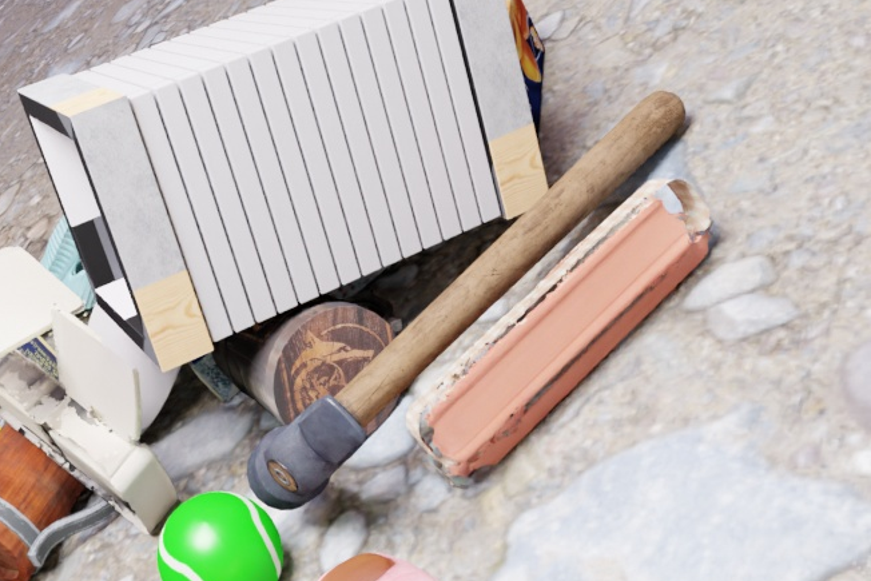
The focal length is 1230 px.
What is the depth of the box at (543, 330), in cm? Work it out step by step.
Edge pixels: (431, 456), (700, 198)
Real size ~ 18.5 cm
Apparent size = sqrt((700 - 431)**2 + (456 - 198)**2) = 373 px
Distance = focal length * real size / apparent size = 1230 * 18.5 / 373 = 61.0 cm
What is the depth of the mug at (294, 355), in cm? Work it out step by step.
Edge pixels: (242, 390), (375, 311)
Real size ~ 9.1 cm
Apparent size = sqrt((375 - 242)**2 + (390 - 311)**2) = 155 px
Distance = focal length * real size / apparent size = 1230 * 9.1 / 155 = 72.2 cm
